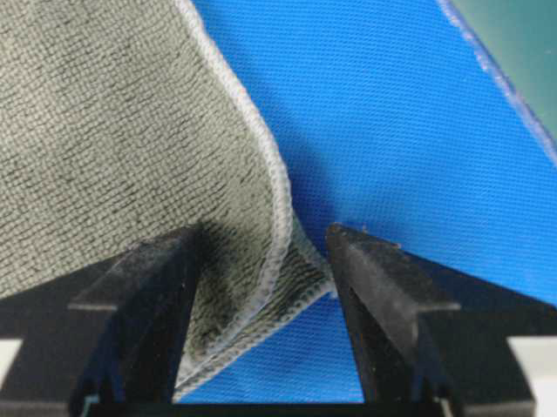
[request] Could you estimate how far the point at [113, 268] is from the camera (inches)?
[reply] 4.4
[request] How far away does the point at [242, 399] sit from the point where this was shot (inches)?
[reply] 6.6
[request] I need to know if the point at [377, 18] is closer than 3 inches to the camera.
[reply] no
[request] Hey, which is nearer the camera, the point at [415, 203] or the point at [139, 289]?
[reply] point at [139, 289]
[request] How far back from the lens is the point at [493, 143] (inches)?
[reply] 6.8
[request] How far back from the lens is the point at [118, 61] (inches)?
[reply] 6.7
